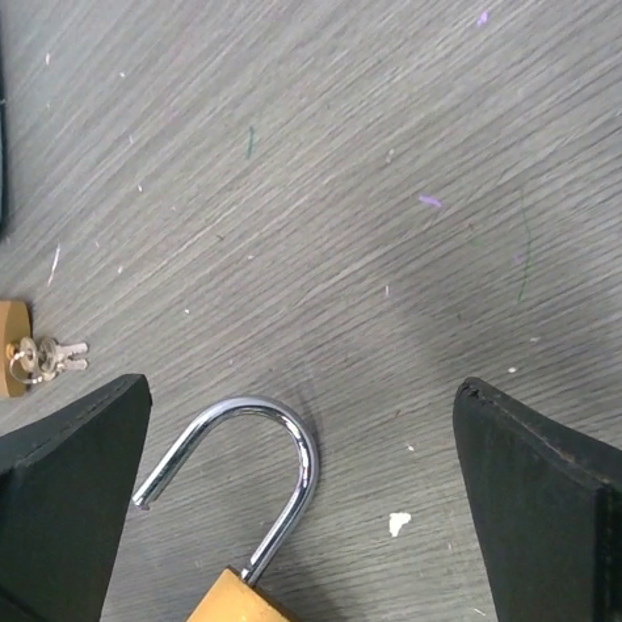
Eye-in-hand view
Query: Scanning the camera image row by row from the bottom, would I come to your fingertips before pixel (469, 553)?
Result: No.
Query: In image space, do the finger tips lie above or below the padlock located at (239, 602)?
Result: In the image, the finger tips are above the padlock located at (239, 602).
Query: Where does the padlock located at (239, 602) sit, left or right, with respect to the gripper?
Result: My answer: left.
